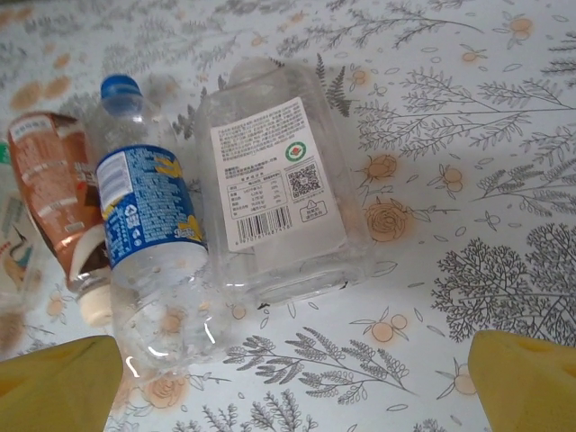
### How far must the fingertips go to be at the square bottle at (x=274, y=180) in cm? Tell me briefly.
Around 11.7 centimeters, I'd say.

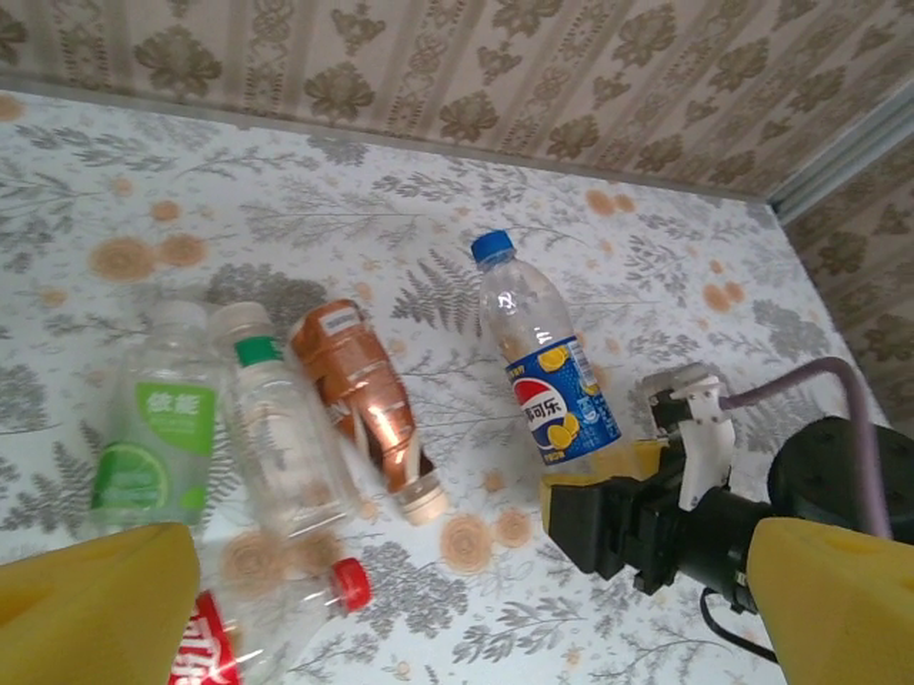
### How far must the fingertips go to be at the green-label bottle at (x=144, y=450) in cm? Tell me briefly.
Around 27.4 centimeters, I'd say.

